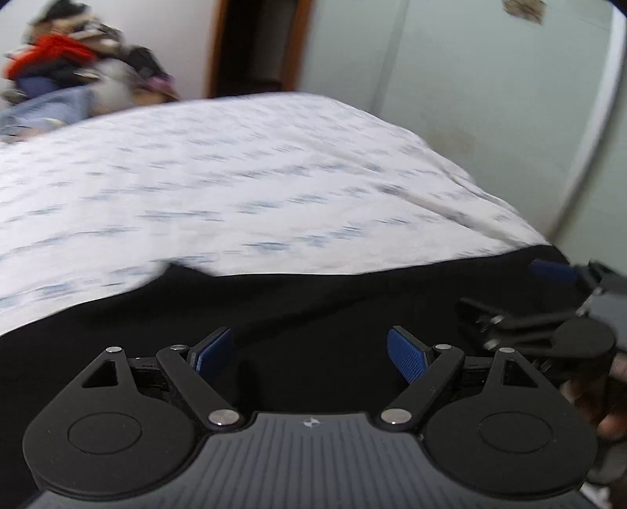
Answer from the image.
Along the camera's viewing axis, the spot at pixel (386, 154) is 0.453 metres out.
Of the white patterned sheet at pixel (235, 176) and the spot at pixel (475, 263), the more remote from the camera is the white patterned sheet at pixel (235, 176).
The depth of the spot at pixel (211, 56) exceeds that of the spot at pixel (135, 293) by 1.883 metres.
